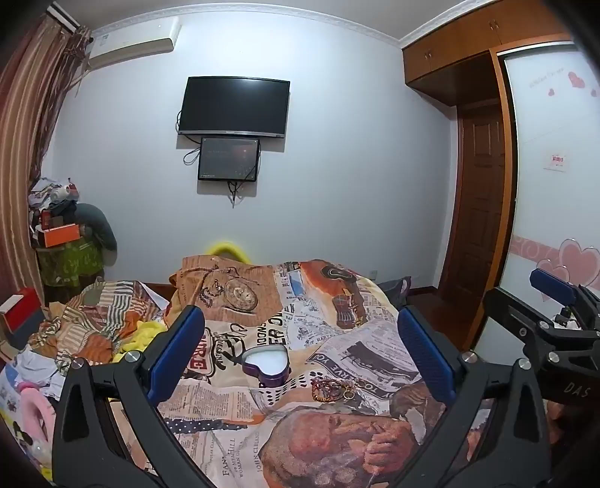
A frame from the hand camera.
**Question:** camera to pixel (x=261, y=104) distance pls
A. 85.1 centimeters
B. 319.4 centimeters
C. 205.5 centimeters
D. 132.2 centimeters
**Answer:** D

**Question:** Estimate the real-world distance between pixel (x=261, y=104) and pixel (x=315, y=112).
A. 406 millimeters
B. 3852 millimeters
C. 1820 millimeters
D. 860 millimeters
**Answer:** A

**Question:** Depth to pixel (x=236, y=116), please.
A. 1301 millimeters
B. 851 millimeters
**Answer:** A

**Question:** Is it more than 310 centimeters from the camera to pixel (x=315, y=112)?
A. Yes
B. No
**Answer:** B

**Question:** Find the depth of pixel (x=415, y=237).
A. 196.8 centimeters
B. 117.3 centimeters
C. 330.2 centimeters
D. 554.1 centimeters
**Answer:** A

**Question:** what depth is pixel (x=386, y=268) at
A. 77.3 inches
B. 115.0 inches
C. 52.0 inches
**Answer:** A

